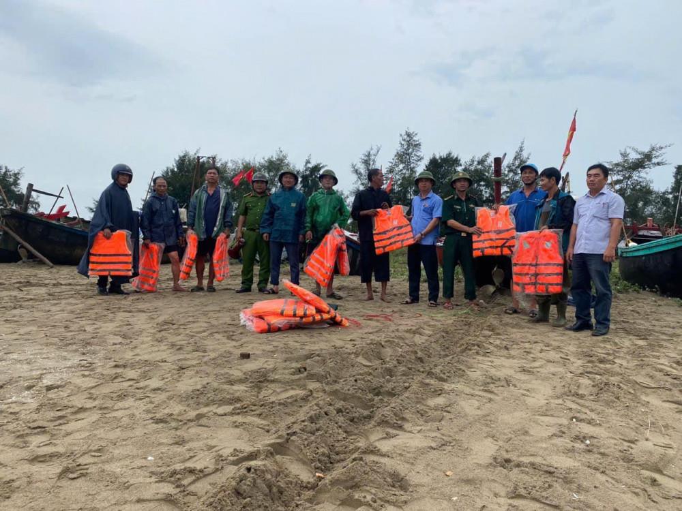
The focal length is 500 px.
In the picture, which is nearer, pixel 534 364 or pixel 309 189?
pixel 534 364

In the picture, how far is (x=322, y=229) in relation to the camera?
264 inches

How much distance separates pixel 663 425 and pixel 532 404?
0.70m

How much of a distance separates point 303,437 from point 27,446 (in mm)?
1243

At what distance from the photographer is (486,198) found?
3269 centimetres

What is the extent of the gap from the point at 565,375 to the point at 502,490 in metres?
1.80

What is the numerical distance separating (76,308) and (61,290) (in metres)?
2.11

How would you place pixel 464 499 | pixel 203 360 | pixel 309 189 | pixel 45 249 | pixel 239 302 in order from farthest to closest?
pixel 309 189
pixel 45 249
pixel 239 302
pixel 203 360
pixel 464 499

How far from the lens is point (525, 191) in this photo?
6211mm

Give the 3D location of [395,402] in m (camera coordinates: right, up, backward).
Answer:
(0.32, -0.86, -2.92)

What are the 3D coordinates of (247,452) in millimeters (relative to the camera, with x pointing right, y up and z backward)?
(-415, -871, -2213)

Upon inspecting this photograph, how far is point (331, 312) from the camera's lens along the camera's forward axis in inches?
181

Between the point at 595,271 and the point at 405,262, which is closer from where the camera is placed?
the point at 595,271

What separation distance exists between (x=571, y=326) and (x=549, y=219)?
1.19 metres

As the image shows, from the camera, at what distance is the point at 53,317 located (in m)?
5.18

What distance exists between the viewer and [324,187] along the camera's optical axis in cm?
667

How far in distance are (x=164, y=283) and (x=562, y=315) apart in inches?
258

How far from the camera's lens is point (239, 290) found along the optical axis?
7.15 meters

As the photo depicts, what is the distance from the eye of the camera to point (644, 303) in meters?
7.41

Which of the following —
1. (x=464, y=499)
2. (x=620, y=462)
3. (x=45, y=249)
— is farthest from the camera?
(x=45, y=249)

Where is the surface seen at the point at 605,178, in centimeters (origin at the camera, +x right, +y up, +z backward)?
(261, 76, -492)

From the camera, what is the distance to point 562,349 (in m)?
4.29

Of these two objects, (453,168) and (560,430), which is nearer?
(560,430)
